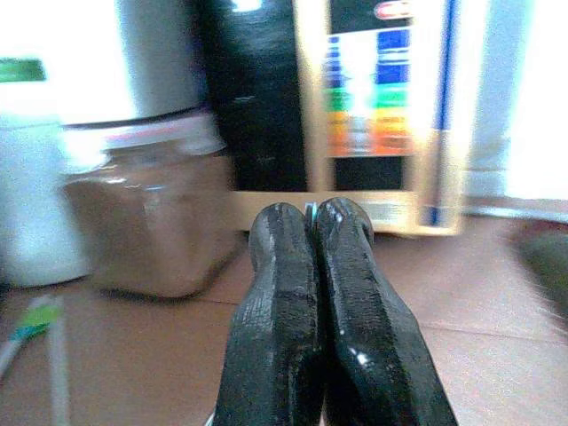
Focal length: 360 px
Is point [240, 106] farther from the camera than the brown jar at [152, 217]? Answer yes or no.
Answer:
yes
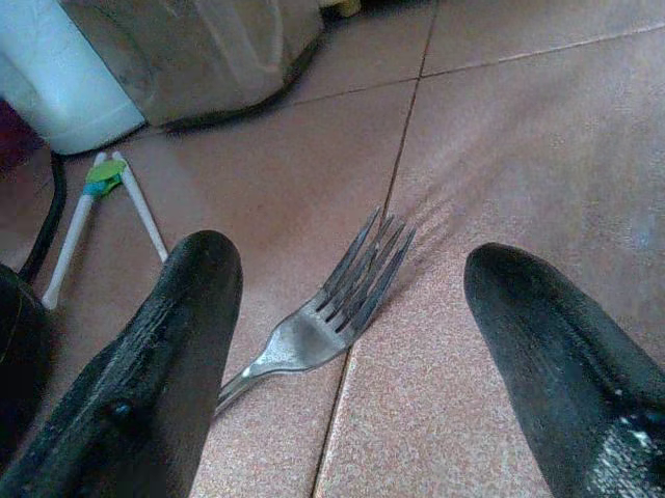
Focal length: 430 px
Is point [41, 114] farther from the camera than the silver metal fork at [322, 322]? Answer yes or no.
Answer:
yes
